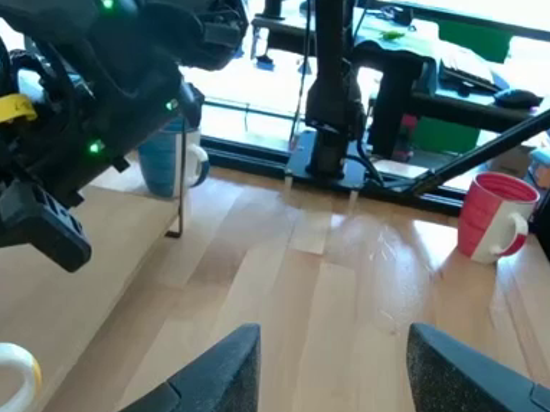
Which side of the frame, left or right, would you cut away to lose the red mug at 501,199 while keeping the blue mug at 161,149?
right
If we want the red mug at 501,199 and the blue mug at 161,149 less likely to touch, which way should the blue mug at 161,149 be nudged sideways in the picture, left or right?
left
